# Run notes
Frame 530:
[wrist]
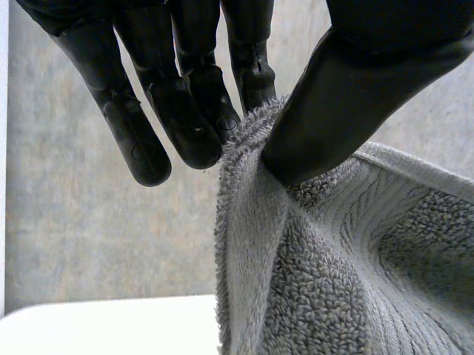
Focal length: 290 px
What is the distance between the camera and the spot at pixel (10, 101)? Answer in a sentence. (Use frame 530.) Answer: The camera sees the spot at pixel (10, 101) at a depth of 49.4 centimeters.
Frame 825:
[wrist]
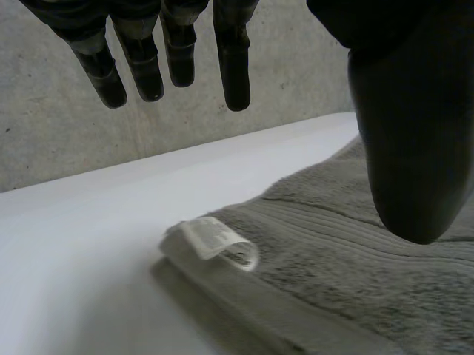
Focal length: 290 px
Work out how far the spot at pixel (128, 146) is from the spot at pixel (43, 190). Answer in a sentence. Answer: The distance of the spot at pixel (128, 146) from the spot at pixel (43, 190) is about 17.8 centimeters.
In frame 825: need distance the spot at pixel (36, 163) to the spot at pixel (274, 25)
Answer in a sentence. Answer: From the spot at pixel (36, 163) to the spot at pixel (274, 25) it is 62.5 centimeters.
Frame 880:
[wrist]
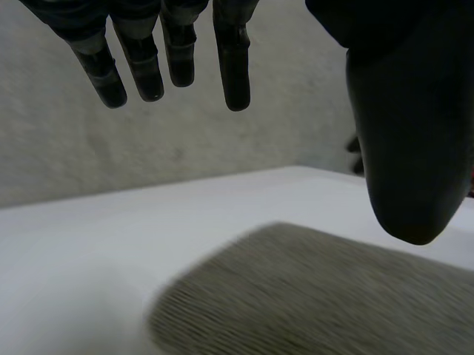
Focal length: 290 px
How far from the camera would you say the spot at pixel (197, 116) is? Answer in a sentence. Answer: Relative to the camera, the spot at pixel (197, 116) sits at a depth of 72.1 centimeters.
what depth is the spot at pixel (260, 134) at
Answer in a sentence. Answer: In camera coordinates, the spot at pixel (260, 134) has a depth of 86.7 centimeters.
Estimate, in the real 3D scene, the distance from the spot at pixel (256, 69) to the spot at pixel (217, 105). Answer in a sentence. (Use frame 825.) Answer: The segment joining the spot at pixel (256, 69) and the spot at pixel (217, 105) has a length of 14.8 centimeters.
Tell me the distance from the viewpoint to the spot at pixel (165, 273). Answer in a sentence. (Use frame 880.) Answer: The distance between the camera and the spot at pixel (165, 273) comes out to 32.4 centimeters.
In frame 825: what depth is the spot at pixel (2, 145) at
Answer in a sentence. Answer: The distance from the camera to the spot at pixel (2, 145) is 47.9 centimeters.
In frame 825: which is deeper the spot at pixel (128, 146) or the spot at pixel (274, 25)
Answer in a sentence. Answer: Between the spot at pixel (128, 146) and the spot at pixel (274, 25), the more distant from the lens is the spot at pixel (274, 25).
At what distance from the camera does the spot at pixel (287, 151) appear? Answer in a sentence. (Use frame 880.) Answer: The camera sees the spot at pixel (287, 151) at a depth of 95.3 centimeters.
